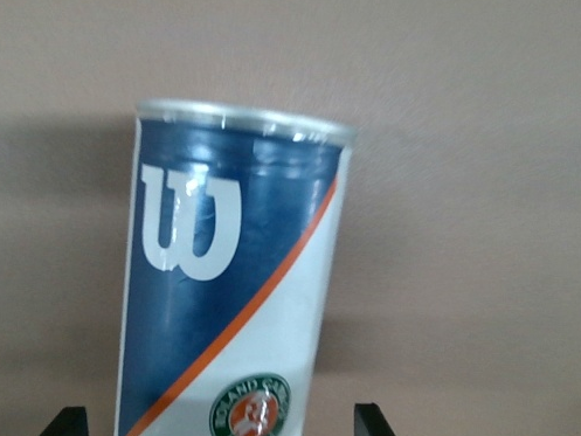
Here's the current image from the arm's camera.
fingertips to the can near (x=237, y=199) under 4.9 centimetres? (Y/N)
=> N
